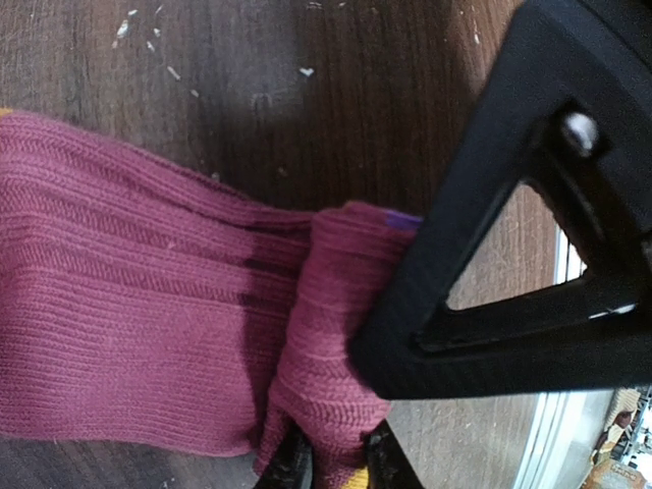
Let me know the depth of the point at (321, 354). (in mm) No need to be exact. Format: JSON
Answer:
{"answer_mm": 73}
Judge whether the point at (329, 452) lies more than 100 millimetres away from the camera. Format: JSON
Answer:
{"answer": false}
Which is farther out, the point at (426, 38) or the point at (258, 176)? Format: JSON
Answer:
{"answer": "point at (426, 38)"}
What's the depth to the point at (254, 80)? (in mm) No need to be exact. Format: JSON
Answer:
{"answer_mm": 78}
What is the distance between the camera and the point at (435, 287)? (in mm) No need to be exact. Format: JSON
Answer:
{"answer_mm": 61}
What depth does the camera see the point at (161, 264) at? (in mm) No need to be exact. Format: JSON
Answer:
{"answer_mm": 72}
